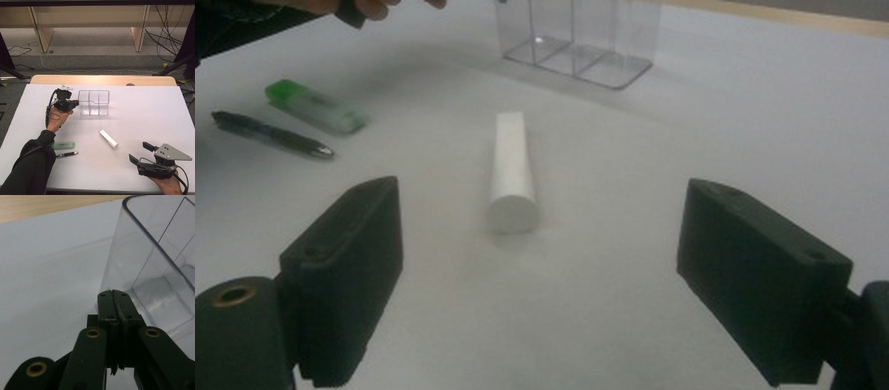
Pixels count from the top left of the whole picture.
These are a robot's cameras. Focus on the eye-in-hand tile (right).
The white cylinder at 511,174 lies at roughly 21.8 cm from the camera.
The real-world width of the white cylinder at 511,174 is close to 2.0 cm.
